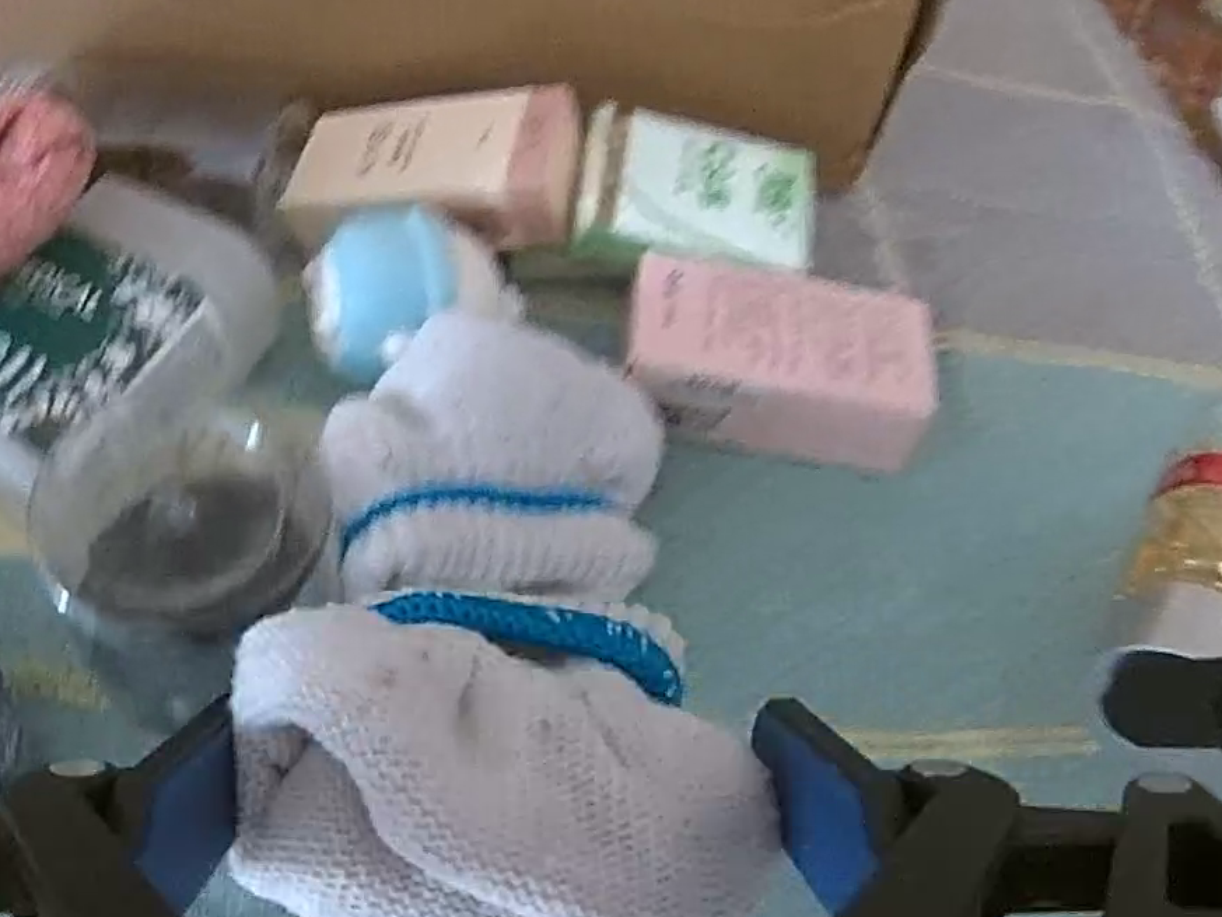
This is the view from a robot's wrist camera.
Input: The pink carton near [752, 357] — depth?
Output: 24.9 centimetres
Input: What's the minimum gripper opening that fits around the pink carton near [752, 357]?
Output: 4.6 centimetres
